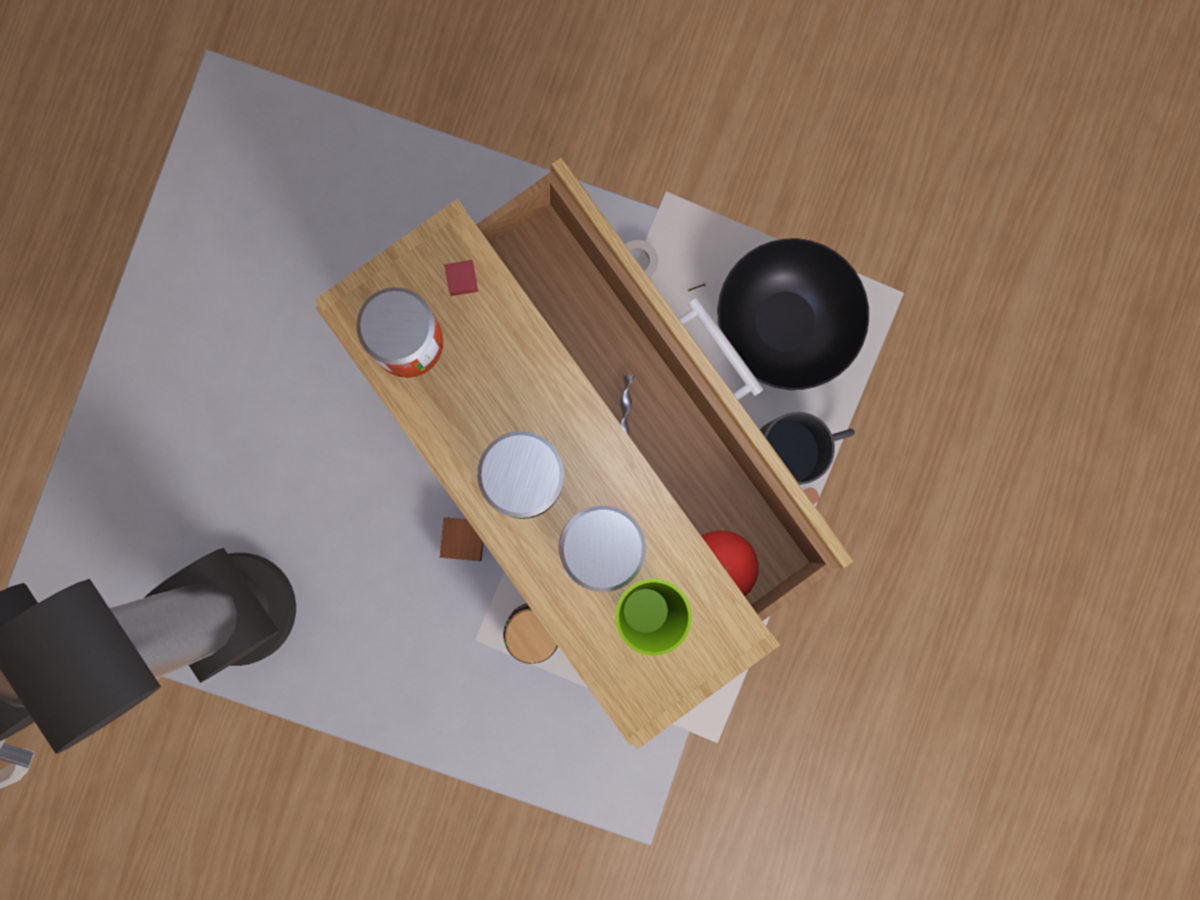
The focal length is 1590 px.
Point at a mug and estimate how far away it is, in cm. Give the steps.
Position in the image: (803, 444)
Endpoints: (794, 412), (831, 463)
Apparent span = √((831 - 794)² + (463 - 412)²) = 63 px
Physical span ≈ 8.3 cm
Depth = focal length × physical span / apparent span = 1590 × 8.3 / 63 = 209.5 cm
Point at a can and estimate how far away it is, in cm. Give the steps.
Position in the image: (520, 474)
Endpoints: (520, 431), (520, 518)
Apparent span = 518 - 431 = 87 px
Physical span ≈ 7.4 cm
Depth = focal length × physical span / apparent span = 1590 × 7.4 / 87 = 135.2 cm
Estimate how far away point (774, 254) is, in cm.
202.4
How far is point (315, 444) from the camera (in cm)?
203.3
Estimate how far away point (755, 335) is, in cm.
205.2
